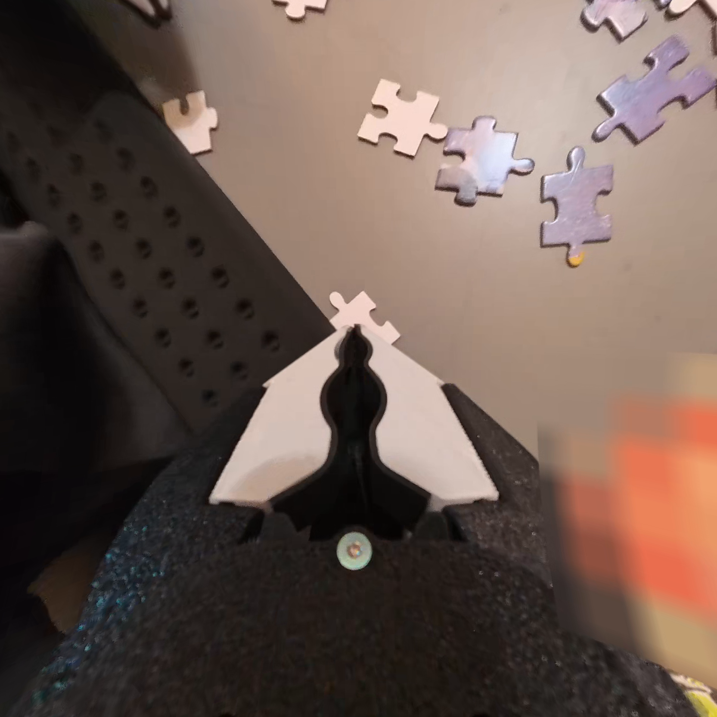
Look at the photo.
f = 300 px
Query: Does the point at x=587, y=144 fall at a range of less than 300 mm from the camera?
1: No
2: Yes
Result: 2
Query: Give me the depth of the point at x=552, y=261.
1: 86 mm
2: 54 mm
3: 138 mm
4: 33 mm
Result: 3
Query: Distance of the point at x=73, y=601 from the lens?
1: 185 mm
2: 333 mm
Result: 1
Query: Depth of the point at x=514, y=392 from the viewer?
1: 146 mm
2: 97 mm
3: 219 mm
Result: 1
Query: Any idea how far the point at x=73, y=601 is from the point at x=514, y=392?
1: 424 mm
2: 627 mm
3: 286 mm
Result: 3
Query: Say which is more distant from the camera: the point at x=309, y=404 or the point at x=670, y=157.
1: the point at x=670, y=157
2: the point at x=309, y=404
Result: 1
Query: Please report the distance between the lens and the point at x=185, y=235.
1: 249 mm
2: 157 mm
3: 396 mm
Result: 2
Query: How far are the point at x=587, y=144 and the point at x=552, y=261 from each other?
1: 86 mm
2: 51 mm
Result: 2
